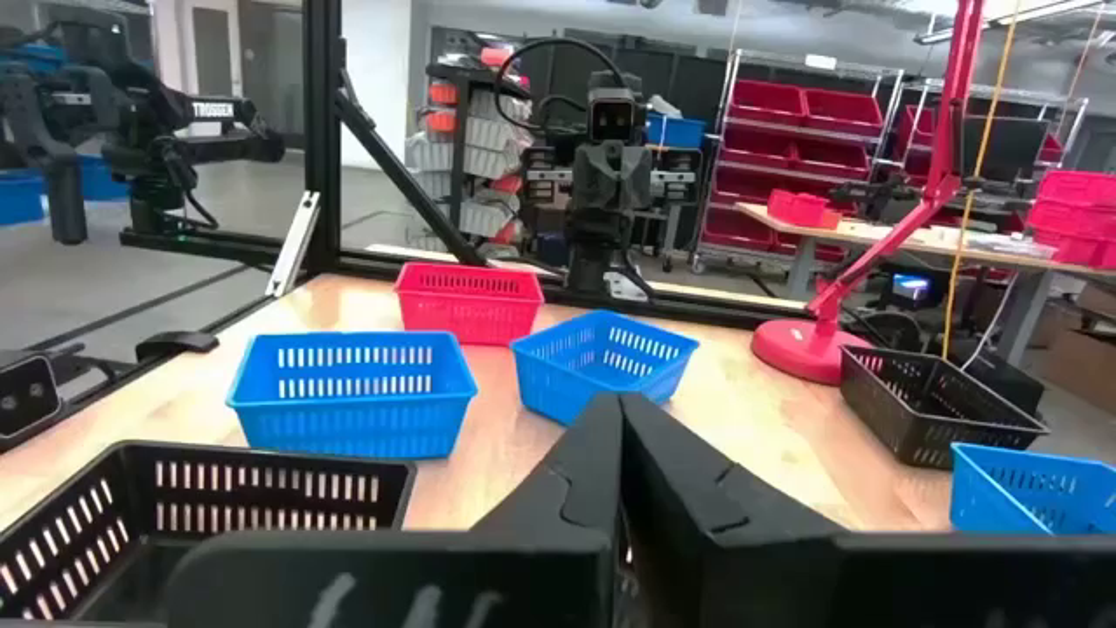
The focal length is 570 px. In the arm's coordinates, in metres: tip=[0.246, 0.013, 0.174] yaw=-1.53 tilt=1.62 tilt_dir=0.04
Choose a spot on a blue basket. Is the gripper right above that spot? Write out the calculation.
Blue basket: pixel (389, 417)
Spot straight below the gripper: below the picture
Offset right in the picture ~ -0.106 m
Offset up in the picture ~ 0.228 m
Picture right, in the arm's axes = (cos(yaw), sin(yaw)) = (cos(-1.53), sin(-1.53)) = (0.041, -0.999)
Picture up, in the arm's axes = (-sin(yaw), cos(yaw)) = (0.999, 0.041)
Move = offset right * picture right + offset up * picture up = -0.106 * (0.041, -0.999) + 0.228 * (0.999, 0.041) = (0.223, 0.115) m
Goal = tip + move = (0.246, 0.013) + (0.223, 0.115) = (0.469, 0.128) m
Length of the move = sqrt(0.223**2 + 0.115**2) = 0.251 m
Lined up (within 0.02 m)? 0.251 >= 0.02, so no
